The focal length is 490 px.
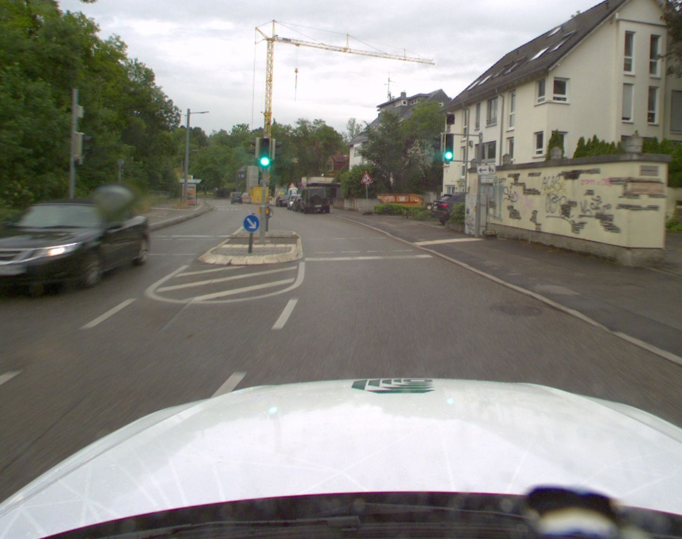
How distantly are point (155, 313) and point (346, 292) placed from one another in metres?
2.77

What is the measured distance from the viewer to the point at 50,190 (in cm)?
2378

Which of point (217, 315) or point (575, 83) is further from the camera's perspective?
point (575, 83)

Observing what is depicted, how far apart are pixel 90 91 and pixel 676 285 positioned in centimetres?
2967

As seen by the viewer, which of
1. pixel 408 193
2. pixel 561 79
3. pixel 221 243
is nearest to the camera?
pixel 221 243

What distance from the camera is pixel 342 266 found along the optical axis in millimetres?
10676

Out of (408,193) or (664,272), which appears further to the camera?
(408,193)

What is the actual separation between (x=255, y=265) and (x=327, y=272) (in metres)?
1.99

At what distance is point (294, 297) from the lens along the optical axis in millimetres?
7645

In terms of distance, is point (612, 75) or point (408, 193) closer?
point (612, 75)

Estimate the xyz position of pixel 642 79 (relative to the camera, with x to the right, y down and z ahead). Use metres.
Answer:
(16.21, -9.94, 23.86)

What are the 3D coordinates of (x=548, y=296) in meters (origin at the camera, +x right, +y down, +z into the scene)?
(2.99, 0.38, 6.96)

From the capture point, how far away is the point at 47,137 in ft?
69.2

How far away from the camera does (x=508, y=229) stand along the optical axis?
48.7ft

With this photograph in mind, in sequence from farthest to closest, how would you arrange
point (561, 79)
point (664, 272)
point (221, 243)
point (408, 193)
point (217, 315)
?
point (408, 193)
point (561, 79)
point (221, 243)
point (664, 272)
point (217, 315)

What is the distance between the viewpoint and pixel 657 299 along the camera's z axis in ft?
21.8

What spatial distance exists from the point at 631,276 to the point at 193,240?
12.9 m

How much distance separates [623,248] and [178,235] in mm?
14574

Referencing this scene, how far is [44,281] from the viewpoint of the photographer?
8694mm

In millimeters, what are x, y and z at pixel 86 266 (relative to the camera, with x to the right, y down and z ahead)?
(-4112, -109, 8586)

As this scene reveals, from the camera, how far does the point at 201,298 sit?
768cm

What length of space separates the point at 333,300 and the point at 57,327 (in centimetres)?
338

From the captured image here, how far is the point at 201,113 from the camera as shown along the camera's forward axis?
4500 centimetres
